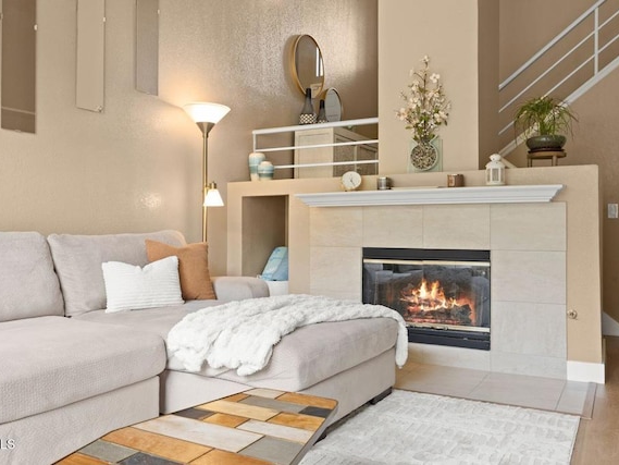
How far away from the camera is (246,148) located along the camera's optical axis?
16.9 feet

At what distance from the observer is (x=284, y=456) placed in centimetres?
130

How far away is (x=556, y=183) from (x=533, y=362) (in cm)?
117

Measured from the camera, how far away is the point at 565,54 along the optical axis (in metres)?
5.78

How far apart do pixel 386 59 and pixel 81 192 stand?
245 centimetres

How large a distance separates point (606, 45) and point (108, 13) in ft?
14.5

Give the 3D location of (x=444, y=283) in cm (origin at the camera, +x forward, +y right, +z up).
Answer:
(398, 96, -36)

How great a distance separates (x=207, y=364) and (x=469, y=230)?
7.20 feet

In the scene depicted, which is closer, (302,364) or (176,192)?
(302,364)

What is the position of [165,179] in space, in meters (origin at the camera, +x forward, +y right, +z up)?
(4.26, -1.09, 0.40)

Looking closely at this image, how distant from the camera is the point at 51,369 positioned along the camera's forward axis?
1934 millimetres

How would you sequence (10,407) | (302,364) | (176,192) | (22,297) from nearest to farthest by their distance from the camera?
(10,407) < (302,364) < (22,297) < (176,192)

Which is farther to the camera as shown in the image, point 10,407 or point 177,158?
point 177,158

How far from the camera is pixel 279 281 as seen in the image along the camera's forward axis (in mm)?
4891

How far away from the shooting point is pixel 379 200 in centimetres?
407

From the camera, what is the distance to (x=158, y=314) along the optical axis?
2.91 meters

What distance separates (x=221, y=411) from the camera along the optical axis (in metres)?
1.61

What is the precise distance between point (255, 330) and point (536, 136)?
8.54ft

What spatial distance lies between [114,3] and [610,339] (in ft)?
15.8

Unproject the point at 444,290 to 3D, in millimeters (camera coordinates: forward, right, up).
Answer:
(3988, 963, -411)

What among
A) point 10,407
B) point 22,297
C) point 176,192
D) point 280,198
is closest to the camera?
point 10,407

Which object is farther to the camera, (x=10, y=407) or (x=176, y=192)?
(x=176, y=192)

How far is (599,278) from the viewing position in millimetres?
3497
